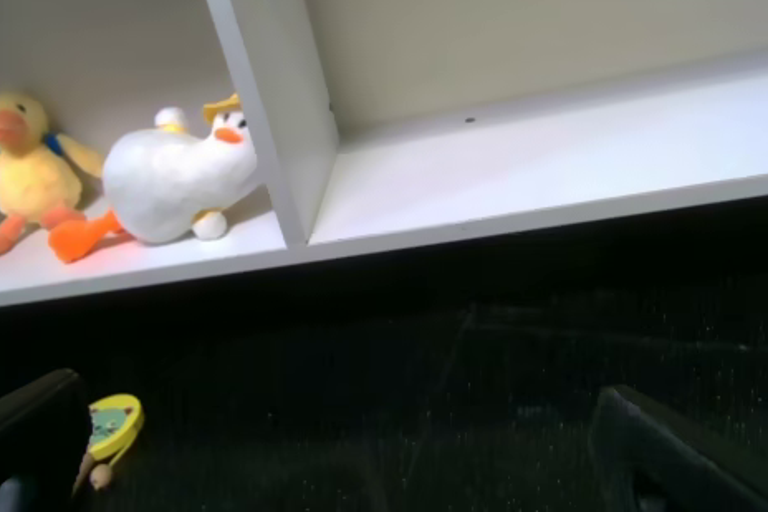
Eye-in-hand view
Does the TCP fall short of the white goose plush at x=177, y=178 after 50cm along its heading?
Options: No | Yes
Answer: No
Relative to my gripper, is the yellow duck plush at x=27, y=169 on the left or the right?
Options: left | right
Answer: left
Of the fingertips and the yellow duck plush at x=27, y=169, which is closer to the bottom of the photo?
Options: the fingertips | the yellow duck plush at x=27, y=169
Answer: the fingertips
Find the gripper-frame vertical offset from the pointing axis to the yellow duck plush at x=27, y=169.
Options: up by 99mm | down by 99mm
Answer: down by 99mm
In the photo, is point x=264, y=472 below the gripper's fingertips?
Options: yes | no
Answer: yes
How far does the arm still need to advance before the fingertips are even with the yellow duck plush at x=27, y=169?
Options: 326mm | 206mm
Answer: 326mm
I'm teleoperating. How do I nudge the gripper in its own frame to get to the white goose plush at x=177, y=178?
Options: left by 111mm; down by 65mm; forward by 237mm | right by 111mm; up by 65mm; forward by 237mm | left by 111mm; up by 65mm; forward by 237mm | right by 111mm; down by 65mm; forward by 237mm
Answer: left by 111mm; down by 65mm; forward by 237mm
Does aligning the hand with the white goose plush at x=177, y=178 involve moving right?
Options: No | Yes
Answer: No
